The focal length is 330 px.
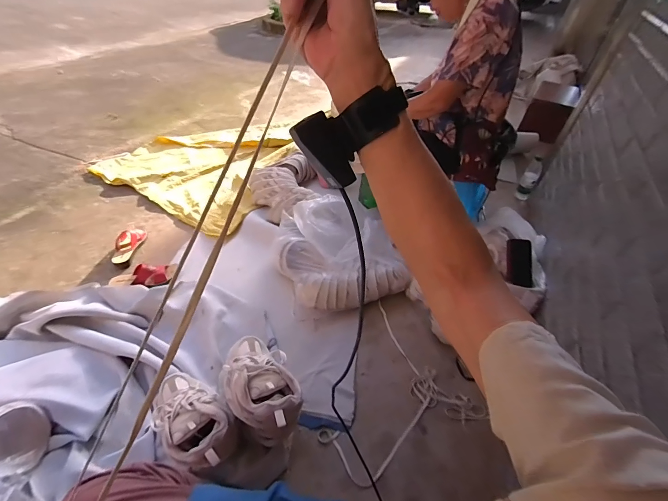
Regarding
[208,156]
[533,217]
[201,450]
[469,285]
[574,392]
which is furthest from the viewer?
[208,156]

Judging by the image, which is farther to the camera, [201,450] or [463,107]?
[463,107]

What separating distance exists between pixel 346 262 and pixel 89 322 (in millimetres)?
840

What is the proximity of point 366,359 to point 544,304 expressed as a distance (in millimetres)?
554

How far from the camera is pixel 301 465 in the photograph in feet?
2.658

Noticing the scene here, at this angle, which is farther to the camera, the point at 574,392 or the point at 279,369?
the point at 279,369

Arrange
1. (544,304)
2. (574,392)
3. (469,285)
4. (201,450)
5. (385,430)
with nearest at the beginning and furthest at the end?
(574,392) → (469,285) → (201,450) → (385,430) → (544,304)

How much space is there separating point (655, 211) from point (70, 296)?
1.640 metres

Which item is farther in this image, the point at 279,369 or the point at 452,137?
the point at 452,137

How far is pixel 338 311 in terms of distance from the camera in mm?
1097

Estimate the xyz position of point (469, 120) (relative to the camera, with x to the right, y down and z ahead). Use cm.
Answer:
(47.3, -45.5, 114.4)

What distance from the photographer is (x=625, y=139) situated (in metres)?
0.890

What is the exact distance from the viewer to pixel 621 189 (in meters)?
0.807

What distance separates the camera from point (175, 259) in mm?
1311

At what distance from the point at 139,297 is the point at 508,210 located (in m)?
1.323

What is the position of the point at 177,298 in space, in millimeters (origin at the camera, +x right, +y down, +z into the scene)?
(-528, 163, 1102)

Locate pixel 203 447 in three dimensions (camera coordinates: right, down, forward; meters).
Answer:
(-0.255, 0.384, 0.639)

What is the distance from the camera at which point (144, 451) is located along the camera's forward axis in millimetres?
777

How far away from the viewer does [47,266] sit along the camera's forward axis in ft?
4.174

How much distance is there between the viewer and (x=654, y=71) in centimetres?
94.9

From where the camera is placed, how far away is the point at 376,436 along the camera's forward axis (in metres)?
0.865

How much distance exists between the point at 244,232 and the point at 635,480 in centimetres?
136.7

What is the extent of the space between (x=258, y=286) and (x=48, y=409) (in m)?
0.635
